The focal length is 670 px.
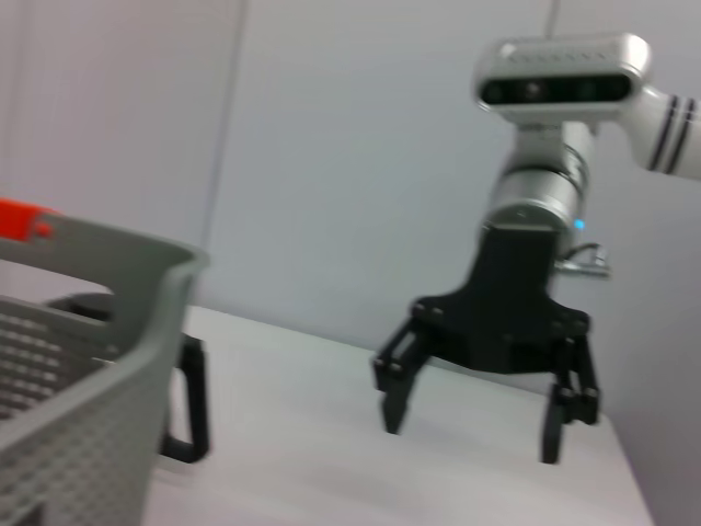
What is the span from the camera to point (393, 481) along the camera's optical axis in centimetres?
54.4

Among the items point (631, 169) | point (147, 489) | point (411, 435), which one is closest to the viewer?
point (147, 489)

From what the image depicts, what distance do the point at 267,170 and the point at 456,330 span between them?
20.31 inches

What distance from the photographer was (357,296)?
880 millimetres

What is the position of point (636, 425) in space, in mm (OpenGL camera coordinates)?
(357, -193, -819)

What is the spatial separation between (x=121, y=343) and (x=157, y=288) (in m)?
0.044

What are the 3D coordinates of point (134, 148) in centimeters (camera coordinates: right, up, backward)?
(-23.2, 13.2, -74.7)

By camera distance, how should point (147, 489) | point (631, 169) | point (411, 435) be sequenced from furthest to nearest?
point (631, 169) → point (411, 435) → point (147, 489)

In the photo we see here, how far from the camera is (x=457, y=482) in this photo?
0.565 meters

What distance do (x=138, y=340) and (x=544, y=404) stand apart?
21.46 inches

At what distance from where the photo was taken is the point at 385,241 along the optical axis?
86.1 centimetres

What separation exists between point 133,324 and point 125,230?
2.26 inches

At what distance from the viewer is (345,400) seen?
0.690 metres

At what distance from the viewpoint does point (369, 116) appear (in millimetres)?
843

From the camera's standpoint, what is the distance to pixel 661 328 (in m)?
0.796

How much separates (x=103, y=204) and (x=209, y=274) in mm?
227

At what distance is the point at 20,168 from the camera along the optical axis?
599mm

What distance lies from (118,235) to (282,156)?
1.612 ft

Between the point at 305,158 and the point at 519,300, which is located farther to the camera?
the point at 305,158

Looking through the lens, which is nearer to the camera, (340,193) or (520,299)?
(520,299)

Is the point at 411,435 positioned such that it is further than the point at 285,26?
No

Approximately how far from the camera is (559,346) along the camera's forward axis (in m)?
0.418

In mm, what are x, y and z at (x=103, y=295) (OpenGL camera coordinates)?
(-175, -21, -491)
